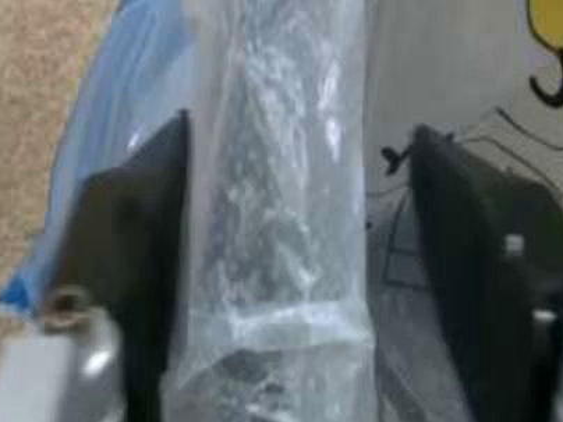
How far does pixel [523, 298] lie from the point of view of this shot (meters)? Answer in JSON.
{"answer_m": 0.091}
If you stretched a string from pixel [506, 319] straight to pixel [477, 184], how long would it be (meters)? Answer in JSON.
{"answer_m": 0.019}
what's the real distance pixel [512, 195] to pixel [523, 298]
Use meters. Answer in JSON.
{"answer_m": 0.018}
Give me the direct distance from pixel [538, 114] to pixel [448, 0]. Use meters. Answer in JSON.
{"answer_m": 0.056}
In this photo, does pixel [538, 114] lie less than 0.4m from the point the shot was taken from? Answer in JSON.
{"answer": true}
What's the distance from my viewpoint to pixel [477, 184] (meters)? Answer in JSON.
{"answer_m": 0.108}
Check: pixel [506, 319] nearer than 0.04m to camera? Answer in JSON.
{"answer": false}
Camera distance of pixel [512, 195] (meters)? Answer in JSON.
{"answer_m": 0.105}
